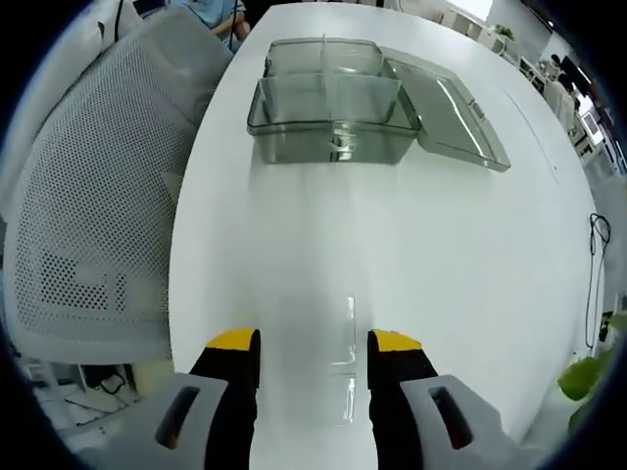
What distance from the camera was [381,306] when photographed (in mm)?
128

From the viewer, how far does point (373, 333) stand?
9.9 cm

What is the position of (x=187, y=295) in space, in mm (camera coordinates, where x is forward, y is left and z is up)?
(131, 95, -42)

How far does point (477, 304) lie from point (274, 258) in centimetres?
16.5

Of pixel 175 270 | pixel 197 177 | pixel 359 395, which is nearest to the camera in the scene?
pixel 359 395

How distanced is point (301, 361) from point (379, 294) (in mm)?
69

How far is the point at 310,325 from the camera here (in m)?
0.13

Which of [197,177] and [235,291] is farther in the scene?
[197,177]

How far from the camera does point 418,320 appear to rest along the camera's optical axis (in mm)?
124

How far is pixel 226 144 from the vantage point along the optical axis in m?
0.16

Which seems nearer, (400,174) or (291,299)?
(291,299)

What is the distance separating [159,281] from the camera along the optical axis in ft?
0.44

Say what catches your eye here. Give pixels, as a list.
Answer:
- short clear plastic divider (349,343)

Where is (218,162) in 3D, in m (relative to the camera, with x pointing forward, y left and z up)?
(0.158, 0.083, 0.067)

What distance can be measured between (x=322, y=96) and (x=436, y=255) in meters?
0.15

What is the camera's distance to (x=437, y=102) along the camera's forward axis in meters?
0.15

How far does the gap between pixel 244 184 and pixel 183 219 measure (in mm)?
59

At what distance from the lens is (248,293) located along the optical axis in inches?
5.18
